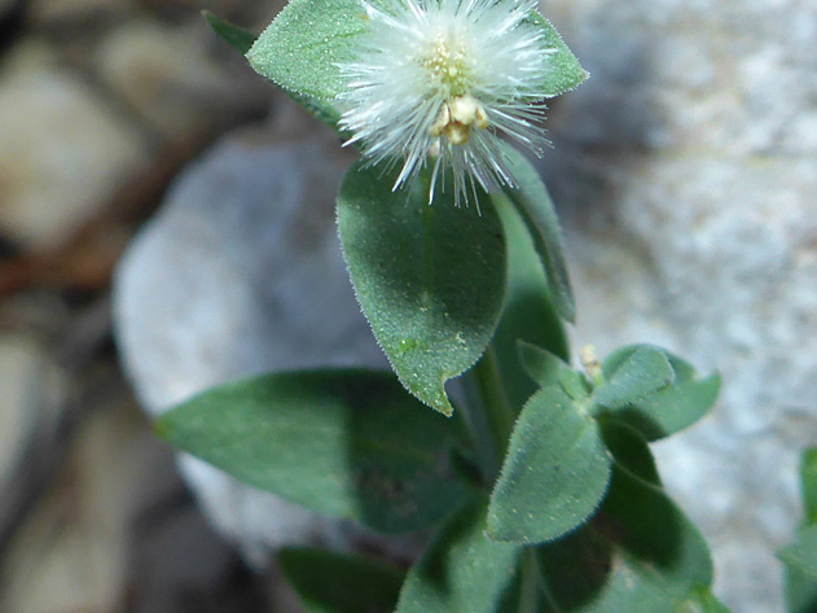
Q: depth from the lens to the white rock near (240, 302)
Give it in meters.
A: 0.078 meters.
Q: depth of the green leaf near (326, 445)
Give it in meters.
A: 0.058 meters.
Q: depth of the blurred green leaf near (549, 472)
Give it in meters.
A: 0.048 meters.
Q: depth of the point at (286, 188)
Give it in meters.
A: 0.081 meters.
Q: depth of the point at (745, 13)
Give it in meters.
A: 0.072 meters.
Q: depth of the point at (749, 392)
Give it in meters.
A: 0.066 meters.
